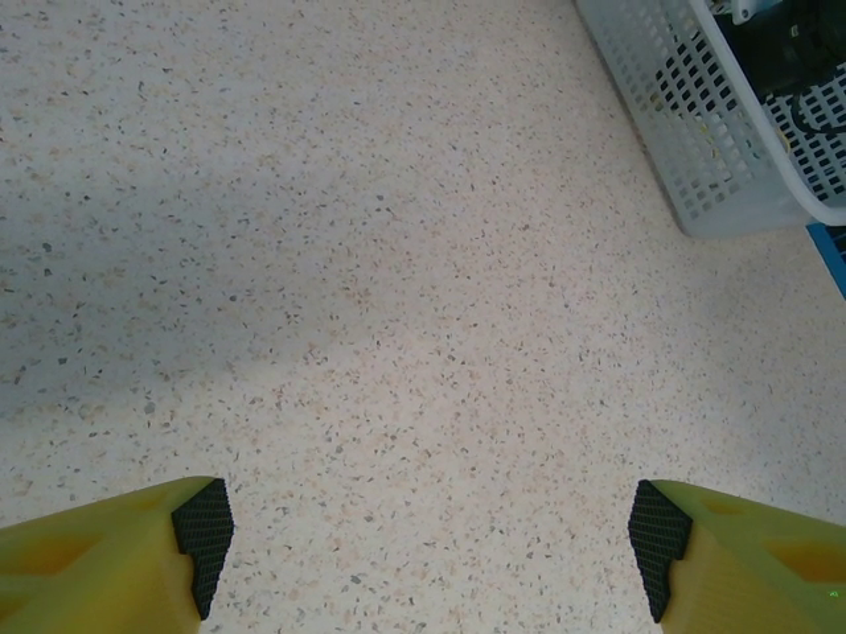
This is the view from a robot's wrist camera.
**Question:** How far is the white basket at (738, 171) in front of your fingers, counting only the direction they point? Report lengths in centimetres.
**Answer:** 33.3 centimetres

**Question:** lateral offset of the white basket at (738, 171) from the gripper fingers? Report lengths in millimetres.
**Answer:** 233 millimetres right

